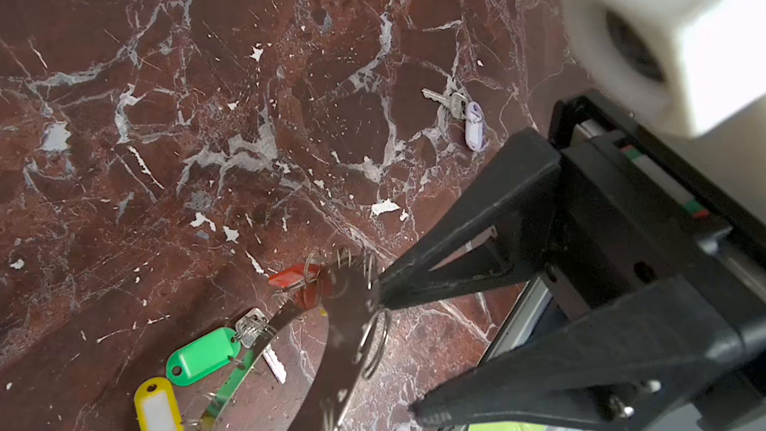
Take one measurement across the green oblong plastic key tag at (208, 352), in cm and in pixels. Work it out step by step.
Real size ≈ 4.8 cm
Edges: (166, 376), (234, 339)
Size in pixels = √((234 - 166)² + (376 - 339)²) = 77 px
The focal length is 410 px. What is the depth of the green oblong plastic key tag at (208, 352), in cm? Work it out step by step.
Distance from the camera = focal length × real size / size in pixels = 410 × 4.8 / 77 = 25.6 cm
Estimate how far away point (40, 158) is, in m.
0.261
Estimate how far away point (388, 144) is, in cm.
37.1
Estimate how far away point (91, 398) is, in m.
0.248
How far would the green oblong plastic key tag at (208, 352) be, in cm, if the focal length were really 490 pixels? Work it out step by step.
Distance from the camera = focal length × real size / size in pixels = 490 × 4.8 / 77 = 30.5 cm
